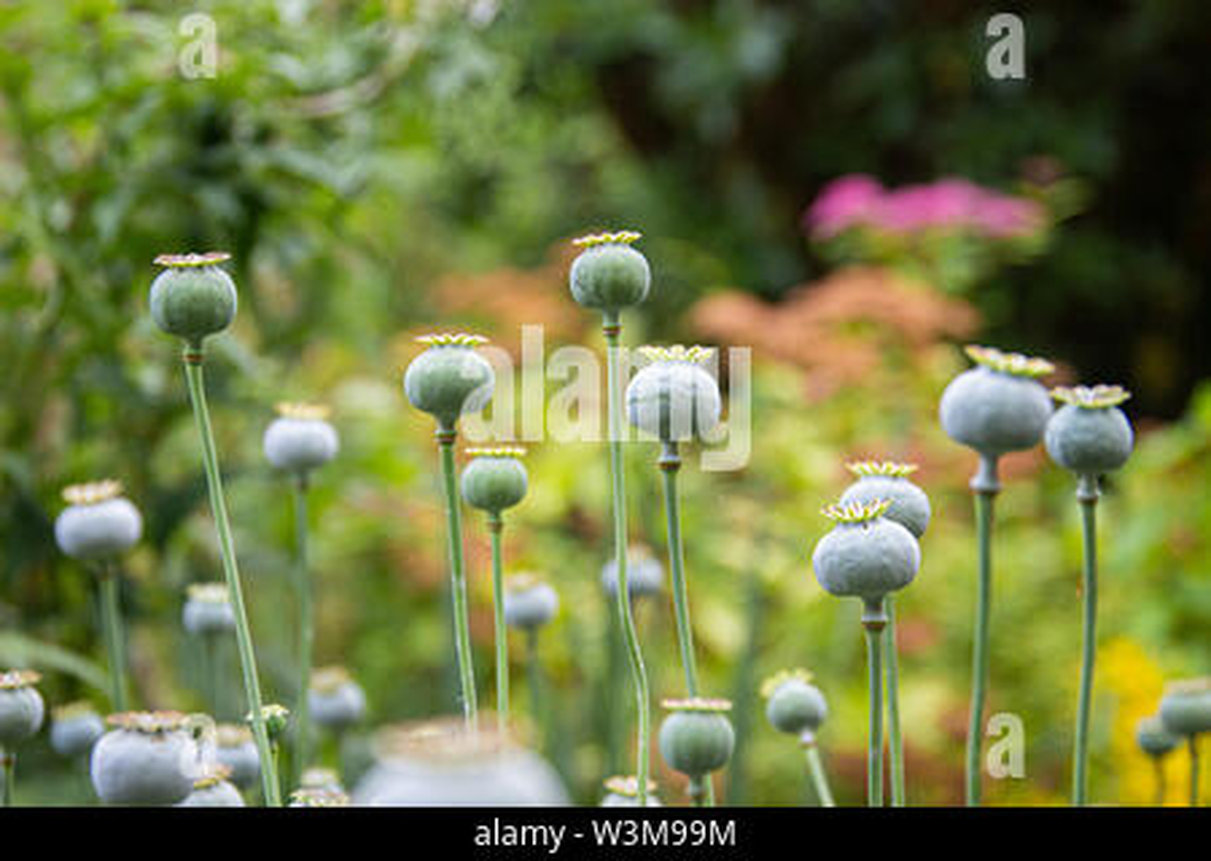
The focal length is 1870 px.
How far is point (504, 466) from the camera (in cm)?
71.7
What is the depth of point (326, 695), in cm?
92.1
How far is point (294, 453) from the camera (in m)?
0.850
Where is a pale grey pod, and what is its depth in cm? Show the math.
Location: (143, 768)
Opposite edges: (92, 770), (195, 765)
Size in the image = sqrt((195 - 92)**2 + (770 - 765)**2) = 103 px
Real size ~ 3.6 cm
Distance = focal length * real size / size in the image = 1870 * 3.6 / 103 = 65.4 cm
